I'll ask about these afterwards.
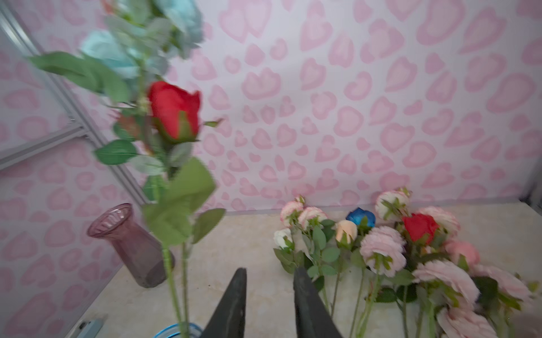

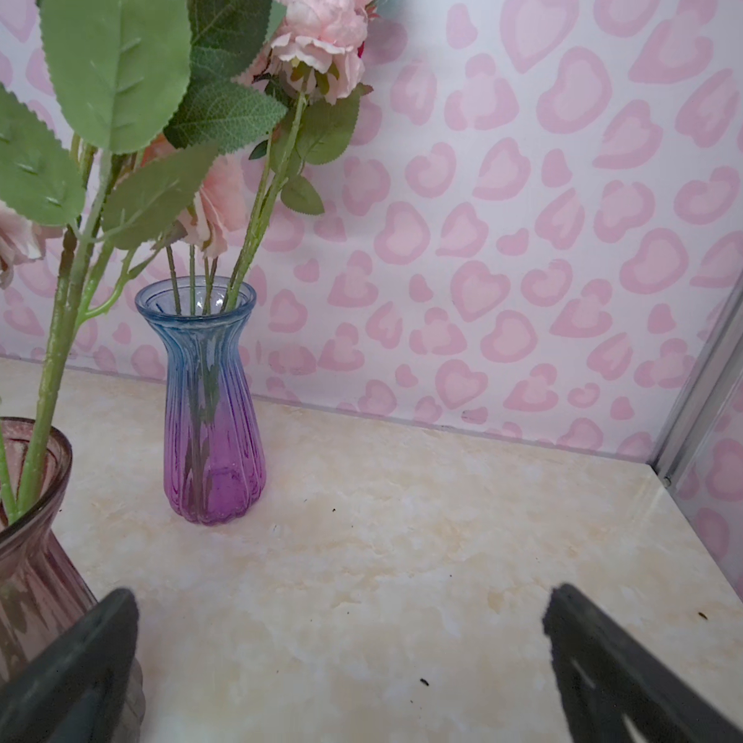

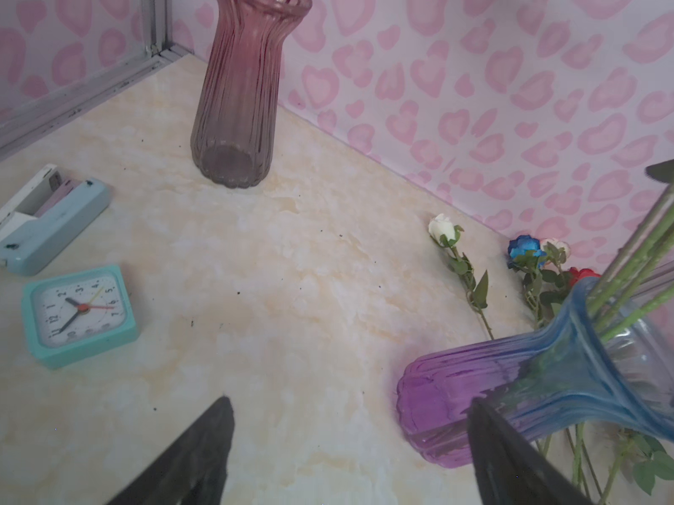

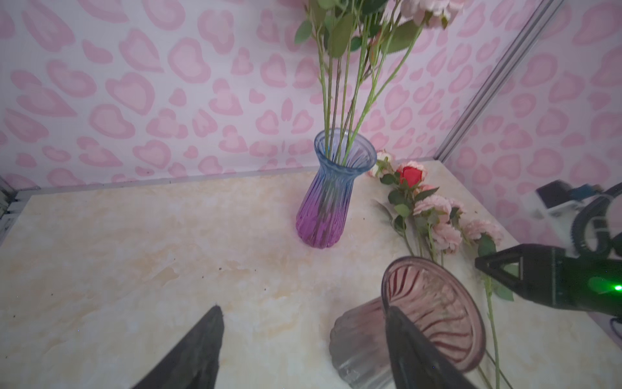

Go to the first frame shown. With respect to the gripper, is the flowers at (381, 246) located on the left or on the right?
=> right
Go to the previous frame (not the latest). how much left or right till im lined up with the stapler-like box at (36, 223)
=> left by 10 inches
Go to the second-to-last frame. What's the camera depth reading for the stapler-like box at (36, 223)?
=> 9 inches
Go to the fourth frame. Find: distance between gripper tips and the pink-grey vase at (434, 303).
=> 8 inches
